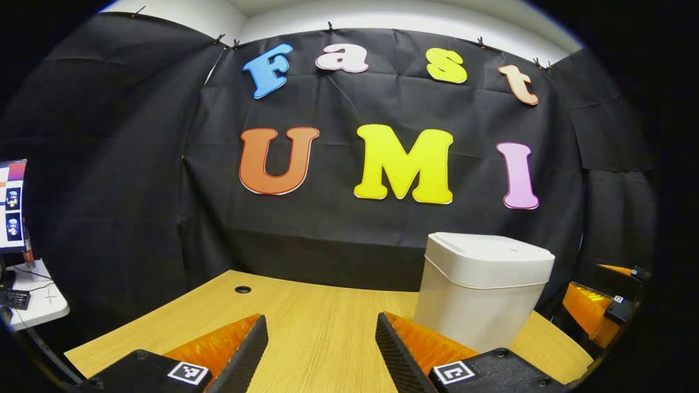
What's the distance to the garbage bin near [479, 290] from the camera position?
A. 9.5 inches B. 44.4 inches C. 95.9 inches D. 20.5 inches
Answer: A.
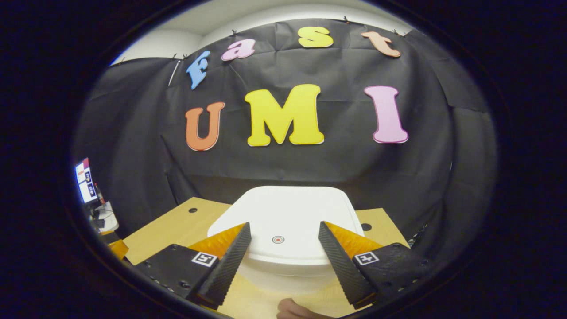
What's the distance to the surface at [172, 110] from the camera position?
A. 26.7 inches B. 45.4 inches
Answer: A.
